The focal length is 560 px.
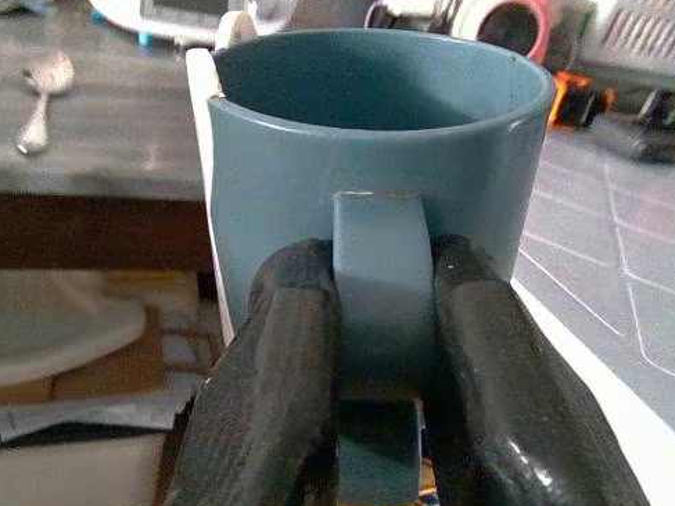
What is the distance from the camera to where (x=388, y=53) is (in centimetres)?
15.1

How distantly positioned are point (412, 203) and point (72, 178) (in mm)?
315

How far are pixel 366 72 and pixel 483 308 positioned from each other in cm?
10.2

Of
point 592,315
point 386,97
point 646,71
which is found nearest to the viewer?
point 386,97

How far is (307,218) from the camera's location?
94 mm

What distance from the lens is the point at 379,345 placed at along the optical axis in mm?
75

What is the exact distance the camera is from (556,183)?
52.0cm

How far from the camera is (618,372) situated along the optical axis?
0.880ft

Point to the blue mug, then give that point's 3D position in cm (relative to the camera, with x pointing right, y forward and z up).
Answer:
[377, 165], at (0.6, 8.7, 1.4)

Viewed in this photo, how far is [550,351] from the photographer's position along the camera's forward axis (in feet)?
0.217

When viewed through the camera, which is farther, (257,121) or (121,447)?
(121,447)

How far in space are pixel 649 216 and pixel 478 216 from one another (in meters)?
0.458

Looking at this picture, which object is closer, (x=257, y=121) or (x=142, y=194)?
(x=257, y=121)

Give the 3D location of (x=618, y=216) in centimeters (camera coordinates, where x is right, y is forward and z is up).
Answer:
(23.6, 47.1, 3.1)

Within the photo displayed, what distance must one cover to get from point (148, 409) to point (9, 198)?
477 mm

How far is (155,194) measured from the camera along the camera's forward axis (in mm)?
364

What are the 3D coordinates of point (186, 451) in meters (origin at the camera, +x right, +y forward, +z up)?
(-0.016, 0.059, -0.020)

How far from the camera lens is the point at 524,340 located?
0.066 meters
